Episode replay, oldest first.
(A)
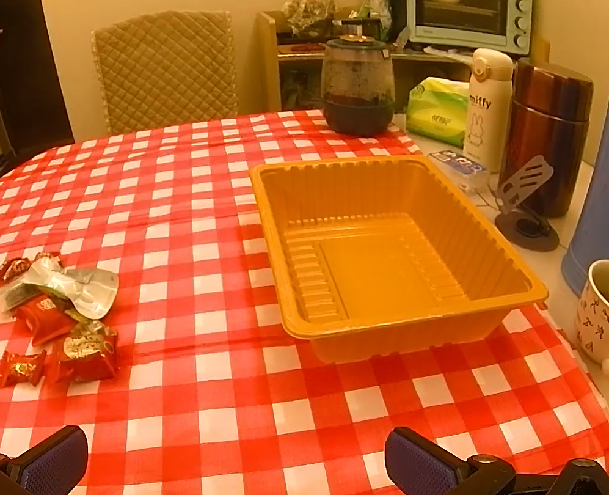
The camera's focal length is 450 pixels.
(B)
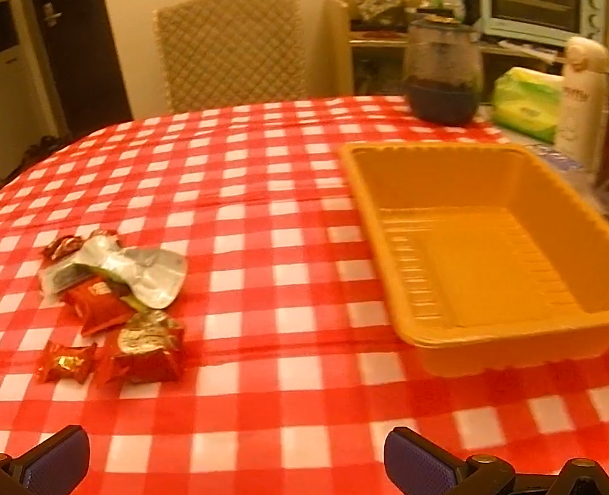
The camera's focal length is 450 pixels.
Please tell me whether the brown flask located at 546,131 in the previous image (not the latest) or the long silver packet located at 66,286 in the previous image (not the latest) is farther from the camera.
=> The brown flask
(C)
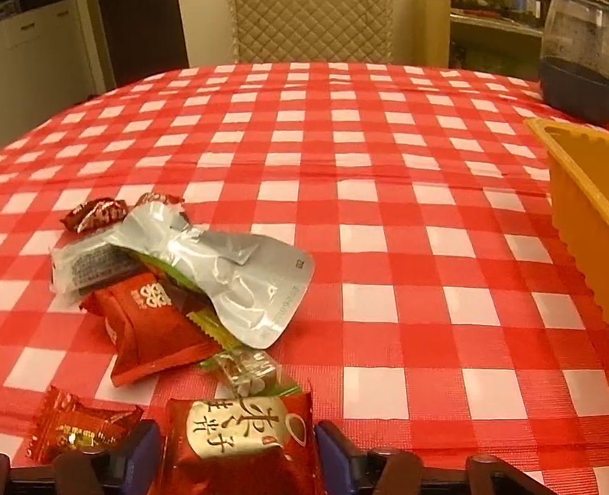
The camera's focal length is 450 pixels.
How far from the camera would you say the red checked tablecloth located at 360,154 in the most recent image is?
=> 374 millimeters
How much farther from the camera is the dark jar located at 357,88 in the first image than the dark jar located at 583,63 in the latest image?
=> 261 millimeters
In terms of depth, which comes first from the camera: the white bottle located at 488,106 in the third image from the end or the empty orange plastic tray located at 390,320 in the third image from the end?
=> The empty orange plastic tray
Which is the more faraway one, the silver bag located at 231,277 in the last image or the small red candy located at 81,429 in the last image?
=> The silver bag
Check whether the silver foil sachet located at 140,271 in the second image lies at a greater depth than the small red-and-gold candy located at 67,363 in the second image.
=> Yes
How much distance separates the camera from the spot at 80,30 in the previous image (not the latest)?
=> 2723 millimeters
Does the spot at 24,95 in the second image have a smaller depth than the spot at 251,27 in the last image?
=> No
